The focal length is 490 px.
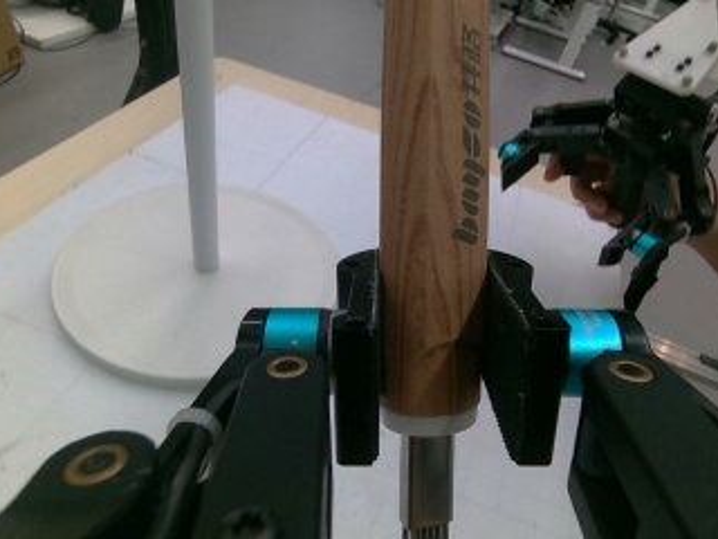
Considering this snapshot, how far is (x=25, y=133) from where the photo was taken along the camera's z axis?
1475 millimetres

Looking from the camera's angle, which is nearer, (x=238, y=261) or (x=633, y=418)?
(x=633, y=418)

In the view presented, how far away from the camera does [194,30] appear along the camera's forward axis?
0.259m

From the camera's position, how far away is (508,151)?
36.2cm

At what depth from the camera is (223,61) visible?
2.300 feet

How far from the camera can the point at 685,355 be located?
1.534 feet

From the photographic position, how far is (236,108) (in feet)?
1.914

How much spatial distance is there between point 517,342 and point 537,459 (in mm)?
20

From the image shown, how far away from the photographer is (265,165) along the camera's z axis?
1.685ft

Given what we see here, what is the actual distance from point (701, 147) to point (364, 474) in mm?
307

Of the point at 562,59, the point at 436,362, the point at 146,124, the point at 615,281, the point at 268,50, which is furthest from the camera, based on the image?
the point at 562,59

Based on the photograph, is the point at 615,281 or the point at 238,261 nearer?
the point at 238,261

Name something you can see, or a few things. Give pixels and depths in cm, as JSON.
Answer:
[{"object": "whisk handle", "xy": [431, 203], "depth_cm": 9.0}]

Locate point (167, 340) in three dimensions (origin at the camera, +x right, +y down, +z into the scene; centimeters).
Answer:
(-12.8, 4.7, 33.2)

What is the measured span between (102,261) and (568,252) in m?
0.436

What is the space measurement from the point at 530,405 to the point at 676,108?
316mm

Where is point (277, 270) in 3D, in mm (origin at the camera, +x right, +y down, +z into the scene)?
(-65, 1, 396)

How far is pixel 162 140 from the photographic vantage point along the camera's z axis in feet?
1.678
